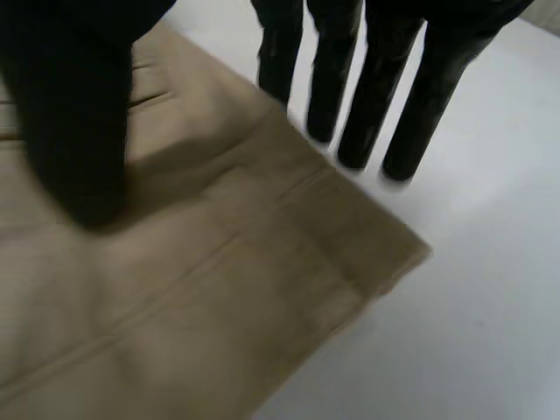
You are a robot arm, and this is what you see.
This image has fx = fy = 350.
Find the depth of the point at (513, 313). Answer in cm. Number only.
16.9
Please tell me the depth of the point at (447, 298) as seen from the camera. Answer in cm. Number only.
16.8
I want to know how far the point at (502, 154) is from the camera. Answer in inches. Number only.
10.2
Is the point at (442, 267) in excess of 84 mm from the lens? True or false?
true
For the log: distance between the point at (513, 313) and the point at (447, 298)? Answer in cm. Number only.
3.4
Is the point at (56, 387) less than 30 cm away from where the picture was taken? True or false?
true
